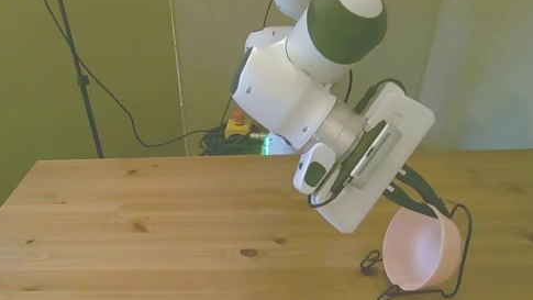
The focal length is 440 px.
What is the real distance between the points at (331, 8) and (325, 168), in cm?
19.1
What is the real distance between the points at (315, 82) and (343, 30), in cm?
9.6
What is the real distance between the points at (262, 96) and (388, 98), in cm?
16.7
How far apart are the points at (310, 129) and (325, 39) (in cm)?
10.8
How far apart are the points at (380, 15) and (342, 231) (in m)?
0.27
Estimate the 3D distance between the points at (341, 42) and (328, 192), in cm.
18.9
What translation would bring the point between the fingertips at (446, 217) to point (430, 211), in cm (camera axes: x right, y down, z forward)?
-2.8, -0.8, -1.1
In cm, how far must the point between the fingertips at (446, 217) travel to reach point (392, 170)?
10.6
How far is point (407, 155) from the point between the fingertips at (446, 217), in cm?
10.8
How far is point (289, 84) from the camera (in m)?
0.55
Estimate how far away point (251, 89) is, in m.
0.55
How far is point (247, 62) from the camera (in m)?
0.55
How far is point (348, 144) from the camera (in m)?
0.55
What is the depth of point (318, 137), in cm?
55.1
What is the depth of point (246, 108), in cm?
56.8
